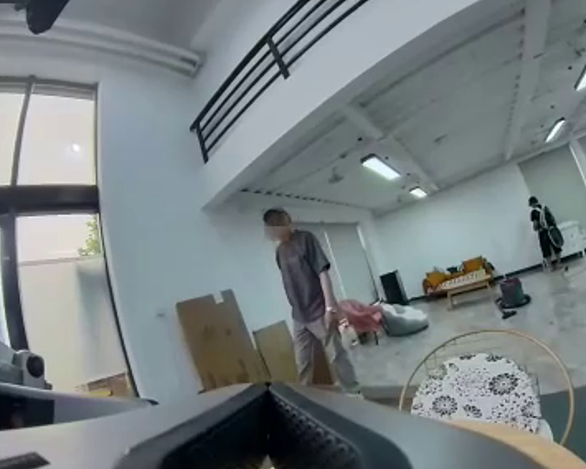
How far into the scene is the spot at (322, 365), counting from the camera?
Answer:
About 285 cm.
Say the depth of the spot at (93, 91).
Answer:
It's about 268 cm away.
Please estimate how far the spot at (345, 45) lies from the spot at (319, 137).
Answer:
About 118 cm, straight-line.
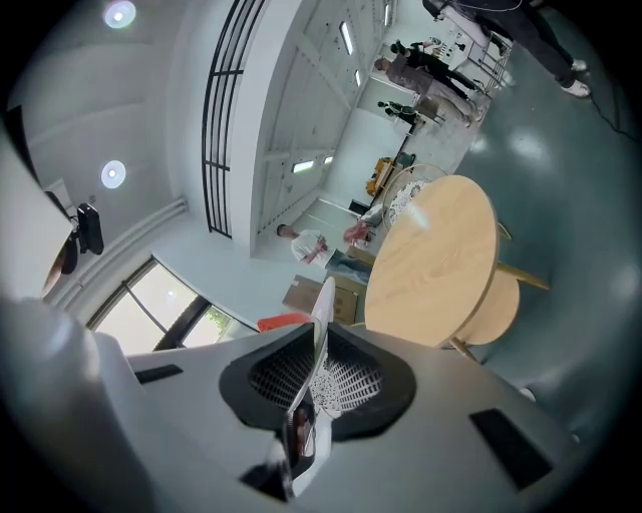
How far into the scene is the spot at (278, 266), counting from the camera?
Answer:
About 321 cm.
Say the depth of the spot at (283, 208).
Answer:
It's about 440 cm away.
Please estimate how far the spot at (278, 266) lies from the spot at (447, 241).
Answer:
About 317 cm, straight-line.
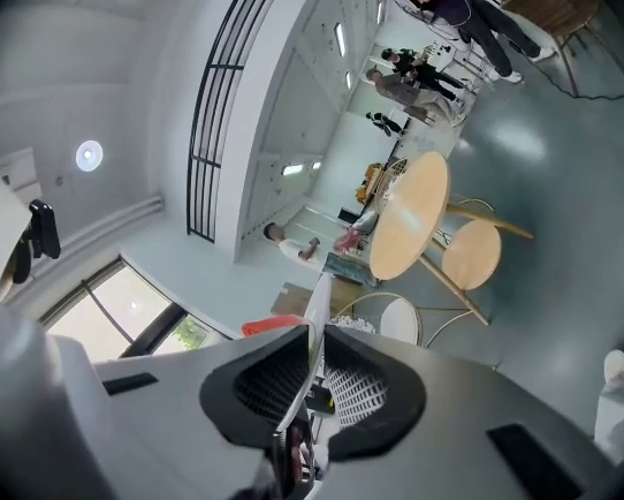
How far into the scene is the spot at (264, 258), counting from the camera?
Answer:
About 367 cm.
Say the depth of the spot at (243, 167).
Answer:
It's about 224 cm away.
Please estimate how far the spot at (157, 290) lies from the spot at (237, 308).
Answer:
About 153 cm, straight-line.
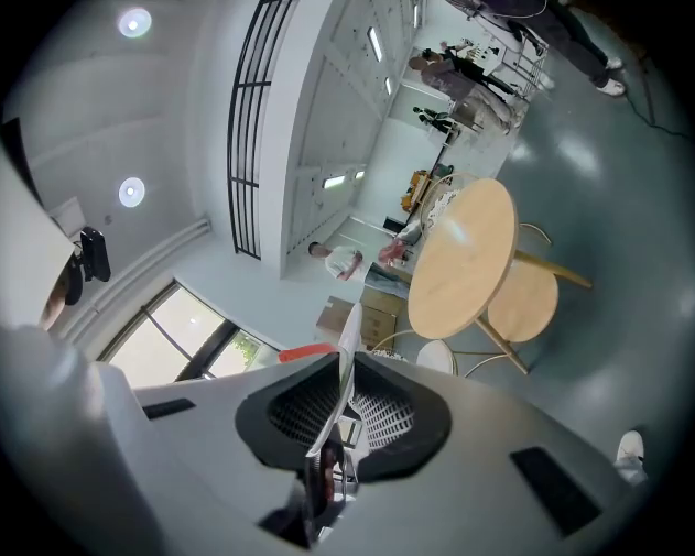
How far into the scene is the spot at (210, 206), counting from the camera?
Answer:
About 291 cm.
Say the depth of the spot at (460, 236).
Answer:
It's about 48 cm away.
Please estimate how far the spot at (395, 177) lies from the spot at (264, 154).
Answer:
About 559 cm, straight-line.
